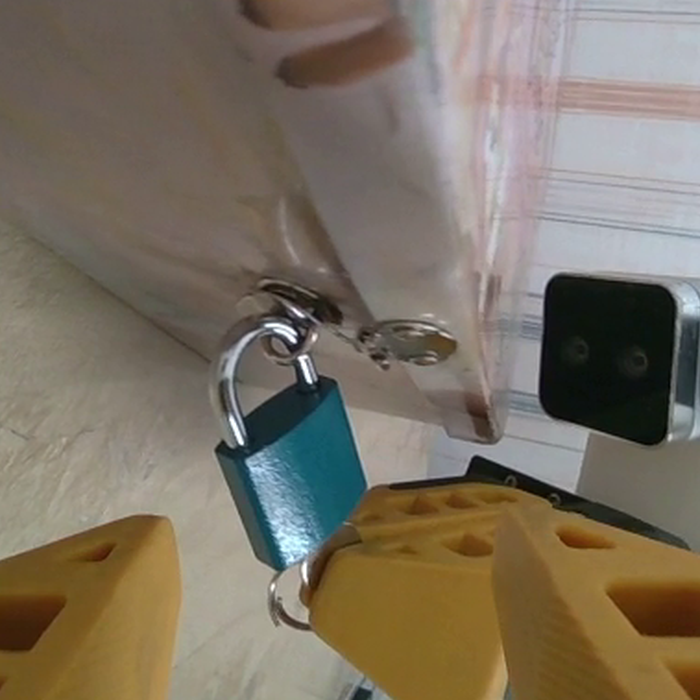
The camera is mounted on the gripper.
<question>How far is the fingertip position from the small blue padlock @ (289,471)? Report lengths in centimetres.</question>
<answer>about 2.0cm</answer>
